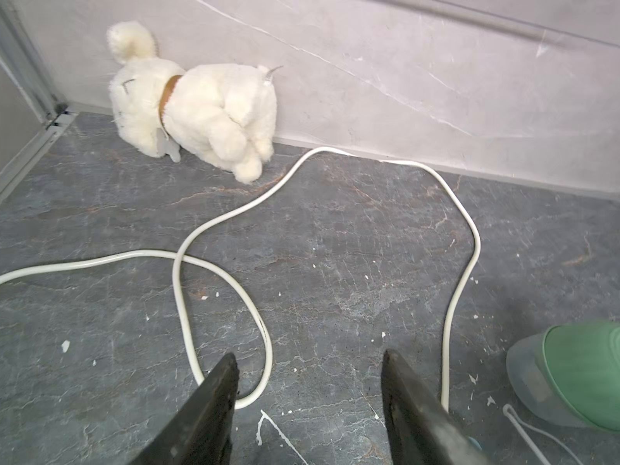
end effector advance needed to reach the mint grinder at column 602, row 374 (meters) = 0.083
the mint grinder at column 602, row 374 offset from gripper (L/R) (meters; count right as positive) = +0.254
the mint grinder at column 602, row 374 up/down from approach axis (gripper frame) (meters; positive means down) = +0.125
